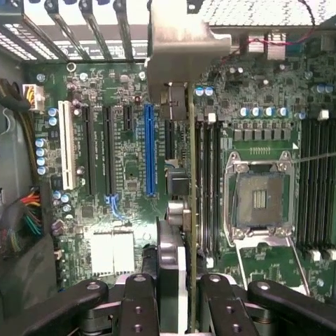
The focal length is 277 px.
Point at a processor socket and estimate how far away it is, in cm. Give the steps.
Location: (260, 200)
Edge pixels: (258, 161), (259, 233)
Span in pixels = √((259 − 258)² + (233 − 161)²) = 72 px
Actual span ≈ 7.8 cm
Distance from the camera = focal length × actual span / span in pixels = 277 × 7.8 / 72 = 30.0 cm
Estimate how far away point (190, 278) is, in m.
0.117
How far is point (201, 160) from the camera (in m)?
0.286
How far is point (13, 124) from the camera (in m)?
0.234
